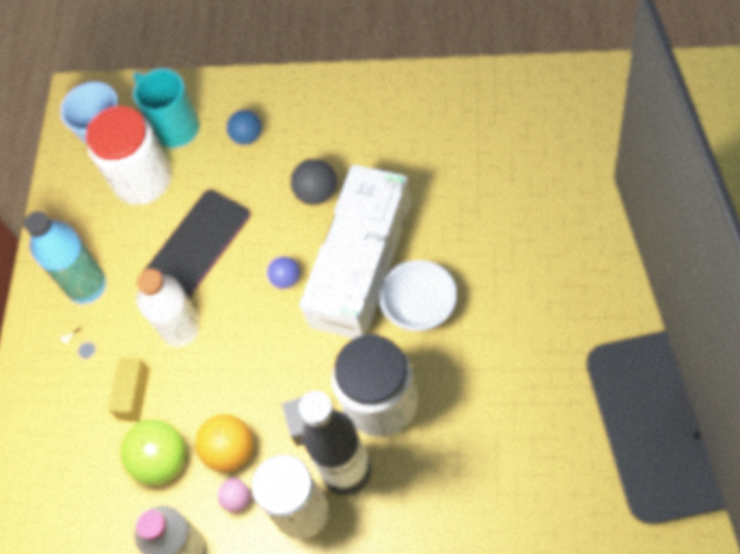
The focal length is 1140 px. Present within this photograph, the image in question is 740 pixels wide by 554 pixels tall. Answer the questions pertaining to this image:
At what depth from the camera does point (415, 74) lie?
157.2cm

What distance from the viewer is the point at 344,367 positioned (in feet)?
4.164

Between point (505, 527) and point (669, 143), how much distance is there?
48.0cm

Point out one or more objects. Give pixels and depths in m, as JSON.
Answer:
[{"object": "block", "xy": [128, 389], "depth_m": 1.371}, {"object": "phone", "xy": [199, 240], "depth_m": 1.488}, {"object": "jar", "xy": [128, 156], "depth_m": 1.432}, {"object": "bottle", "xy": [65, 259], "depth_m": 1.373}]

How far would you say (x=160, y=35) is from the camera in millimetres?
2647

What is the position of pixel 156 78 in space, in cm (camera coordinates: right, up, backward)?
(-28.8, 26.7, -152.5)

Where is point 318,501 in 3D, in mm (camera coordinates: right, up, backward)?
(-57, -246, -1252)

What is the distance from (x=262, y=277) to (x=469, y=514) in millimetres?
403

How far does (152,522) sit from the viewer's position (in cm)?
120.4

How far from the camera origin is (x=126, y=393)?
1.369 meters

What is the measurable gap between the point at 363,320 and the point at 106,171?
1.273 ft

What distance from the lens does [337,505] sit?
1.323 metres

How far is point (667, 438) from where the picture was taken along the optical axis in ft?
4.271

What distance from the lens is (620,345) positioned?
1356mm
